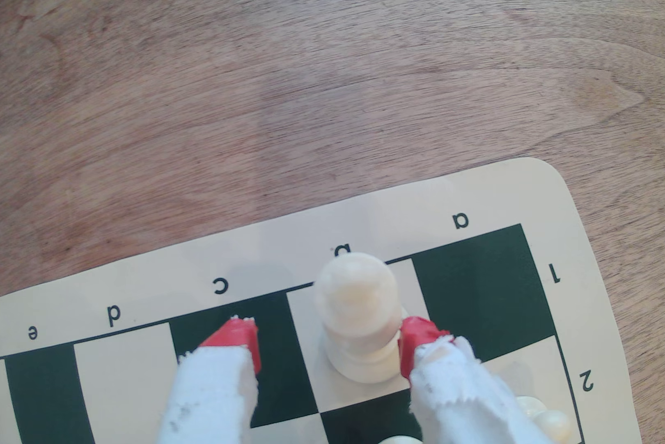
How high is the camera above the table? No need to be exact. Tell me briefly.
The camera is at 14 cm.
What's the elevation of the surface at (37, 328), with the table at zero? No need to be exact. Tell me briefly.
It's 0 cm up.
